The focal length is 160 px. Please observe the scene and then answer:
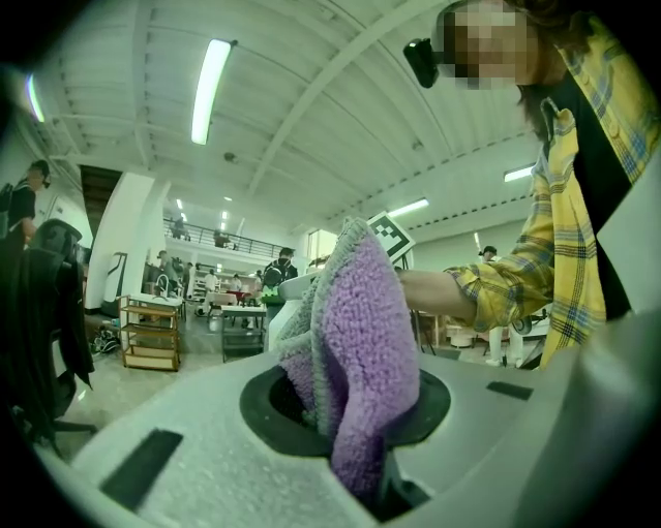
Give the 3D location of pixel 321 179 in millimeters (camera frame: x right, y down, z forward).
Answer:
(-167, -1458, 2498)

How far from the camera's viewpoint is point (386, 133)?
1547mm

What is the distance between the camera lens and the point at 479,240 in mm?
2997

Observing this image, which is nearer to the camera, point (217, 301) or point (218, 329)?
point (218, 329)

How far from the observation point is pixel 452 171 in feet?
6.082

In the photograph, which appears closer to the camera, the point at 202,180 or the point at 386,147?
the point at 386,147

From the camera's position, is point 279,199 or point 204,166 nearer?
point 204,166

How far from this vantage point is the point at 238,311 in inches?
83.15

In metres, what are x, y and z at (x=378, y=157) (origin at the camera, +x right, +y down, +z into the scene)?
(0.676, -1.547, 1.954)

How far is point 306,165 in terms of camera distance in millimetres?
2198

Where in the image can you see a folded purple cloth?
(357,350)

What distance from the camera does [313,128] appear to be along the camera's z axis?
1.567 m

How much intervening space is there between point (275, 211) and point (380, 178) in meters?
2.116

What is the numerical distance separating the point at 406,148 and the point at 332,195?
1598 mm

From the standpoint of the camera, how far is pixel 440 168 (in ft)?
6.254

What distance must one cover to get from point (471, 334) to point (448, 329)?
650 mm

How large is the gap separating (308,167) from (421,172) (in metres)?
1.816

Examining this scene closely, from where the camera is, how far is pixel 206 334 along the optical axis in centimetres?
206.6
